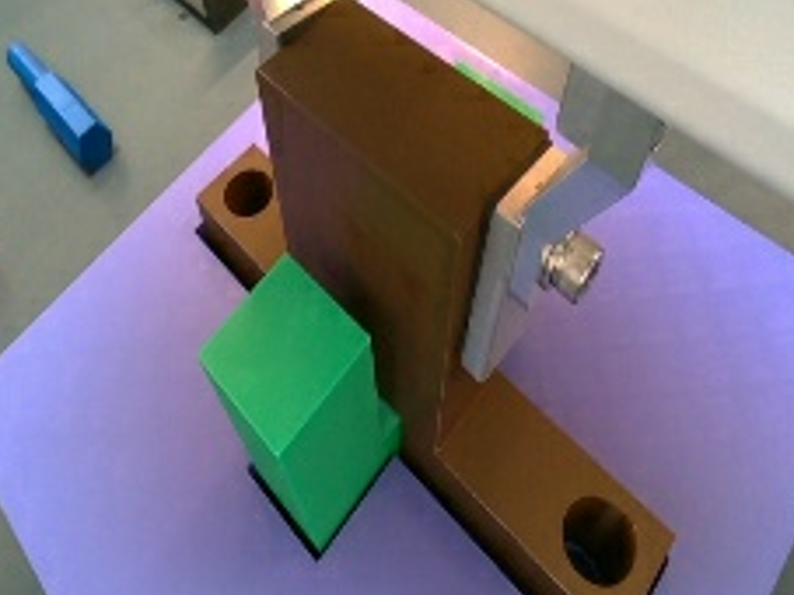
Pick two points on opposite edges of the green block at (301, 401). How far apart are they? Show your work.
Actual span: about 6.0 cm
Edge pixels: (226, 326), (374, 474)
Span in pixels = sqrt((374 - 226)^2 + (474 - 326)^2) = 209 px
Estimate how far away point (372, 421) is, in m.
0.16
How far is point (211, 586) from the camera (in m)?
0.16
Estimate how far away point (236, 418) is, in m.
0.14
